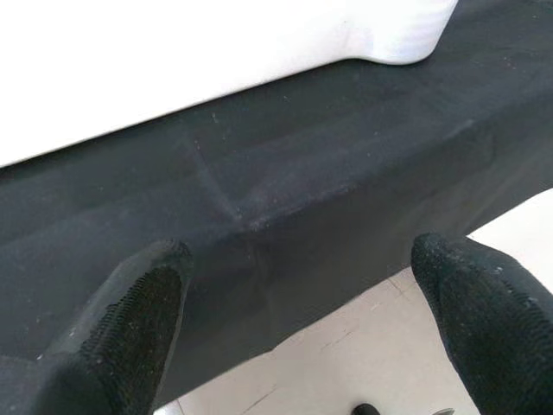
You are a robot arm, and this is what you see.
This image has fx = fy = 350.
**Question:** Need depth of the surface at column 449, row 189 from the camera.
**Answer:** 179 mm.

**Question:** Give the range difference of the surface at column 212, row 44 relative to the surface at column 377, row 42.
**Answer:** -34 mm.

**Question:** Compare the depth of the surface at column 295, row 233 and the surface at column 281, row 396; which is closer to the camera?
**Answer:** The surface at column 295, row 233.

